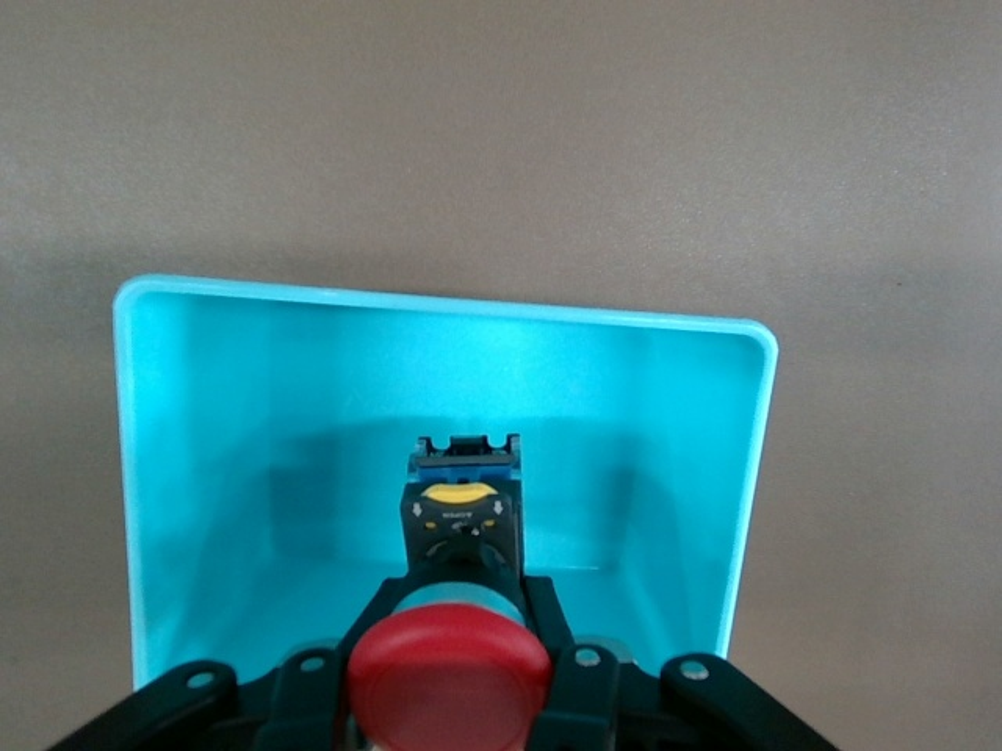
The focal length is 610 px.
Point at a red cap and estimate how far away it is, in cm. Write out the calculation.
Pixel: (450, 678)
Endpoints: (348, 675), (550, 675)
Apparent size = 550 - 348 = 202 px
Actual size: about 3.4 cm
Depth = focal length * actual size / apparent size = 610 * 3.4 / 202 = 10.3 cm
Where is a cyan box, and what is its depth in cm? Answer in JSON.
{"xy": [202, 470], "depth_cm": 16.0}
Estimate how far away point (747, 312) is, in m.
0.202
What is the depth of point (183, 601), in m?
0.154
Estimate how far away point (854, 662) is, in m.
0.233
